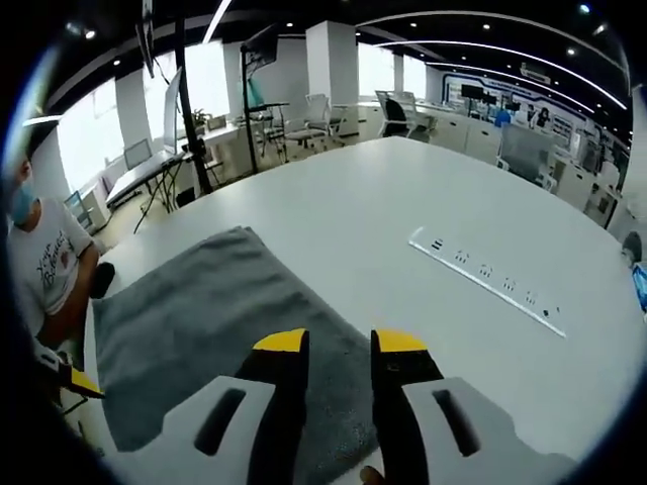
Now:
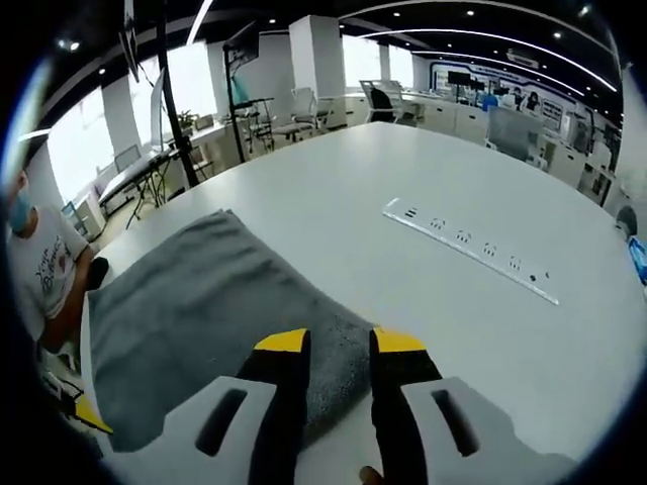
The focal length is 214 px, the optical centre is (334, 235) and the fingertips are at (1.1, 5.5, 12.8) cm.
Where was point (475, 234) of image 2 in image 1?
[496, 269]
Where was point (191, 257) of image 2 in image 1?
[207, 277]
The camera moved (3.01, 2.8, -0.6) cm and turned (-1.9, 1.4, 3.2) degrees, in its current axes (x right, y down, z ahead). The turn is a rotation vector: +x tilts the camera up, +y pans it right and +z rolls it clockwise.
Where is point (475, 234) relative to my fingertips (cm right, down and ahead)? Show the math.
Same point in image 1: (496, 269)
Lens distortion: too large to triangulate
Estimated depth ≈ 25.0 cm
Right of the camera ≈ 19.6 cm
Down from the camera ≈ -0.1 cm
From the fingertips = (right, down, depth) − fingertips = (19.6, -0.1, 25.0) − (1.1, 5.5, 12.8) = (18.5, -5.6, 12.2) cm
Between the fingers? no
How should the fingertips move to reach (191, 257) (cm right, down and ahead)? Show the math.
Same point in image 1: (207, 277)
Lens distortion: too large to triangulate
Estimated depth ≈ 26.1 cm
Right of the camera ≈ -20.9 cm
Down from the camera ≈ 3.2 cm
From the fingertips = (right, down, depth) − fingertips = (-20.9, 3.2, 26.1) − (1.1, 5.5, 12.8) = (-22.0, -2.3, 13.3) cm
Between the fingers? no
